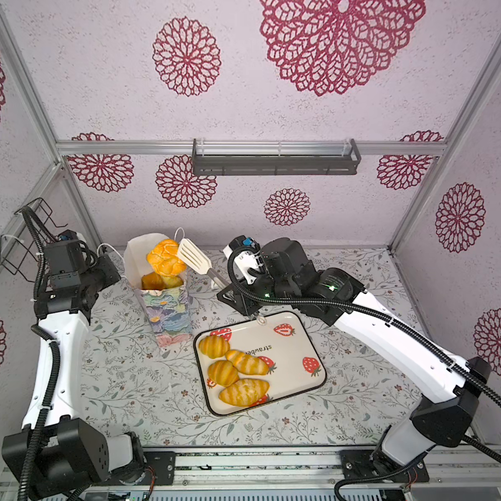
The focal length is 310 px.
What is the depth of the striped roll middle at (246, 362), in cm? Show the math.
True size ≈ 13.5 cm
Edge pixels: (225, 355), (268, 370)
Size in the image = sqrt((268 - 225)^2 + (370 - 355)^2) = 46 px
Depth = focal length * true size / size in the image = 310 * 13.5 / 46 = 91.0 cm
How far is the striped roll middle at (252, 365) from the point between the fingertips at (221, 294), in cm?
31.5
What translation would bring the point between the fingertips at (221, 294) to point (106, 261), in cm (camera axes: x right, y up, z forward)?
-25.2, 7.2, 0.2
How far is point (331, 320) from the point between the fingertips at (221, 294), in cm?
26.5
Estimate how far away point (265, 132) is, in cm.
92.9
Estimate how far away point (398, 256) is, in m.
1.274
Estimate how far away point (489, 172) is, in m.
0.826
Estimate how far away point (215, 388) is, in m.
0.886
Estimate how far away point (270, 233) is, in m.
1.242
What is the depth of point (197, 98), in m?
0.855
